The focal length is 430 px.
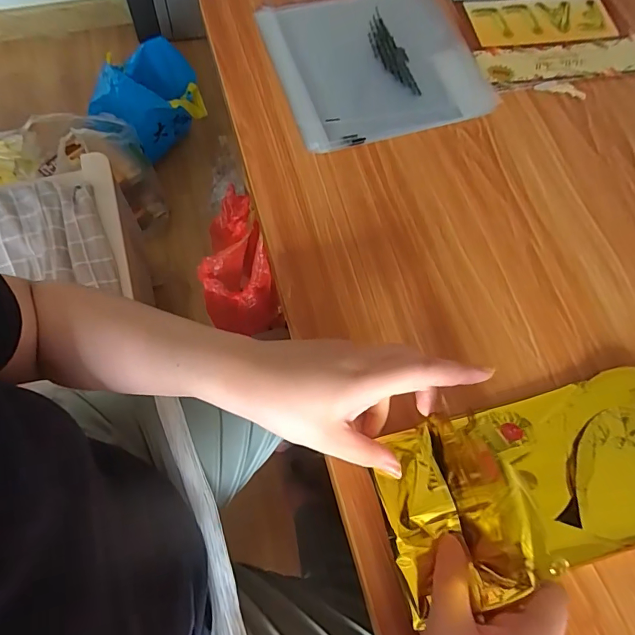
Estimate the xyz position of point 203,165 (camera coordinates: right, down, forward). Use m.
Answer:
(-0.338, -0.444, 1.248)

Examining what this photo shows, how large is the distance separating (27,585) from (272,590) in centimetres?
39.6

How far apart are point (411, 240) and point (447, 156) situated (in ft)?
0.35

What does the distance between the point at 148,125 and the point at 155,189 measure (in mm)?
191

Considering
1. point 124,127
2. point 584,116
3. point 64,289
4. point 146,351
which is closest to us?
point 146,351

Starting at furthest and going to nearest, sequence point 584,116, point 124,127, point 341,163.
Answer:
1. point 124,127
2. point 584,116
3. point 341,163

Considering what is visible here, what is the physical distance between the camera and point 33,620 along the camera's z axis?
0.19m

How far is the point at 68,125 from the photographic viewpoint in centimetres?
104.6

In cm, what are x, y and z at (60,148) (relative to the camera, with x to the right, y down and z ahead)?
(-68.6, -44.8, 110.5)

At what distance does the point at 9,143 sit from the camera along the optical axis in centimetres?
123.9

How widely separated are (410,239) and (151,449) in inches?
14.20

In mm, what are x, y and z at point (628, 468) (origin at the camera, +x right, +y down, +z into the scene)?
(235, 116, 340)

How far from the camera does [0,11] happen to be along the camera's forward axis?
4.455 feet

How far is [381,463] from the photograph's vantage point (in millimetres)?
293

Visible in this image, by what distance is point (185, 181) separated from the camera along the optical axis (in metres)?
1.24

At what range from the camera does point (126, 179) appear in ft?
3.75

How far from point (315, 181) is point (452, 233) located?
0.448 ft

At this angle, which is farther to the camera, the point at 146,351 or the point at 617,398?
the point at 617,398

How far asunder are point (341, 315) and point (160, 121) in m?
1.11

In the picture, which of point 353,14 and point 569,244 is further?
point 353,14

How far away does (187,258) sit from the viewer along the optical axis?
1.28 metres

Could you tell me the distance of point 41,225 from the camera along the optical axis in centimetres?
72.2

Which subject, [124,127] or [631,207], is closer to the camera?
[631,207]
